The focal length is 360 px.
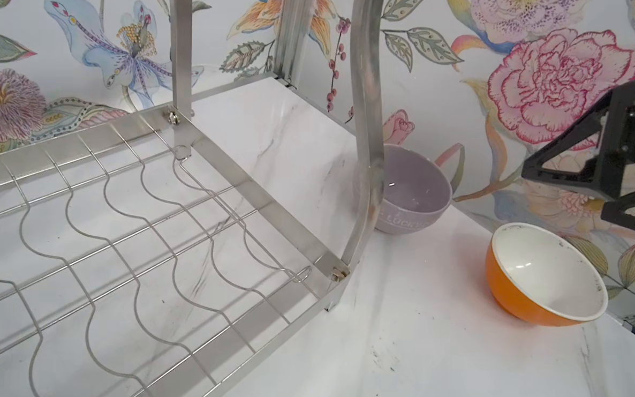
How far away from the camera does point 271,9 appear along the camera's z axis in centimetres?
65.8

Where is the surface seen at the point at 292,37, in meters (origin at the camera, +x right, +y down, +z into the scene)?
(-0.052, -0.272, 0.694)

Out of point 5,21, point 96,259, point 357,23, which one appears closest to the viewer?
point 357,23

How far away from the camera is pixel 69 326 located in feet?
0.91

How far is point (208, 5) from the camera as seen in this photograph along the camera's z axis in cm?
56.7

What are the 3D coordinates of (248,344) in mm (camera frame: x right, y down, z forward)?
(-63, 122, 307)

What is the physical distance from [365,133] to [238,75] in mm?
487

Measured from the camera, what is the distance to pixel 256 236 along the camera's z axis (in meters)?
0.40

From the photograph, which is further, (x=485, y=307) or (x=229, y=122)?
(x=229, y=122)

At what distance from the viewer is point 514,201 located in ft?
1.86

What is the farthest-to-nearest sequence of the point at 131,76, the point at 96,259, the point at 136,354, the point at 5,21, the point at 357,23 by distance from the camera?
the point at 131,76 > the point at 5,21 > the point at 96,259 > the point at 136,354 > the point at 357,23

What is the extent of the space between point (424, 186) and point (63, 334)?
0.42 m

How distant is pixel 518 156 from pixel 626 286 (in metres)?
0.21

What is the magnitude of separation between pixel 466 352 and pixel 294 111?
1.348 ft

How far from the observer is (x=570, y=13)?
0.47 meters

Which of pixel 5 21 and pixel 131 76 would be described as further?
pixel 131 76

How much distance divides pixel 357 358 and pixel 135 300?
0.698ft

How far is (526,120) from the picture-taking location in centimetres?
52.5

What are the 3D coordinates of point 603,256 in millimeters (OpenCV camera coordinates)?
(371, 75, 520)

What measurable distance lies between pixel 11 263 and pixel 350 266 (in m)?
0.31

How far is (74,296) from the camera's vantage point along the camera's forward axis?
295mm

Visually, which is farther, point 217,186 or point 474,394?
point 217,186

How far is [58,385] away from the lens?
24.5 cm
